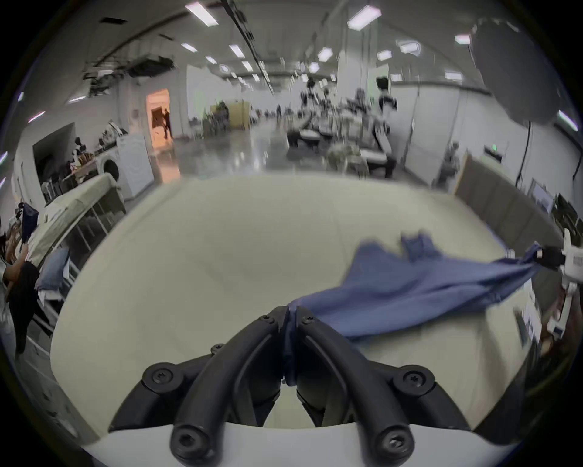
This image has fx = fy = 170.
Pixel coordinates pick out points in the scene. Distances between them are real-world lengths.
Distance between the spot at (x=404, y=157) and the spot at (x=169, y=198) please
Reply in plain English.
The spot at (x=404, y=157) and the spot at (x=169, y=198) are 362.8 cm apart.
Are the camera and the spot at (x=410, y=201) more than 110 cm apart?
no
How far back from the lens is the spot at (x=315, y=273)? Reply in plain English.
Measured from the camera, the spot at (x=315, y=273) is 35.6 cm away.
